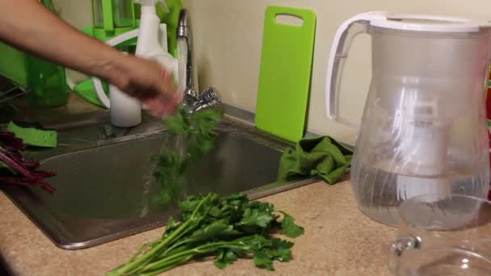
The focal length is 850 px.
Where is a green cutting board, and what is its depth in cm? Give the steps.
Position in the image: (286, 73)
Edges: (279, 136), (289, 7)
Span in the image = sqrt((289 - 279)^2 + (136 - 7)^2) = 129 px
Actual span ≈ 21.5 cm
Depth = focal length * actual span / span in the image = 850 * 21.5 / 129 = 141.7 cm
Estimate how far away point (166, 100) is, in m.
1.07
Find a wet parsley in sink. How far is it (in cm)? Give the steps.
Position in the image: (184, 150)
Edges: (157, 202), (205, 109)
Span in the image = sqrt((205 - 157)^2 + (202 - 109)^2) = 105 px
Actual span ≈ 18.0 cm
Depth = focal length * actual span / span in the image = 850 * 18.0 / 105 = 145.7 cm
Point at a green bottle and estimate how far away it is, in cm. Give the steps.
Position in the image: (45, 83)
Edges: (31, 55), (56, 106)
Span in the image = sqrt((56 - 31)^2 + (106 - 55)^2) = 57 px
Actual span ≈ 11.2 cm
Depth = focal length * actual span / span in the image = 850 * 11.2 / 57 = 167.0 cm
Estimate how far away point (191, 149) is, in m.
1.48
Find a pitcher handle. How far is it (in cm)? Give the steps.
Position in the image: (339, 60)
Edges: (328, 117), (356, 14)
Span in the image = sqrt((356 - 328)^2 + (117 - 14)^2) = 107 px
Actual span ≈ 14.3 cm
Depth = focal length * actual span / span in the image = 850 * 14.3 / 107 = 113.6 cm
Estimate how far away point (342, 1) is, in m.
1.30
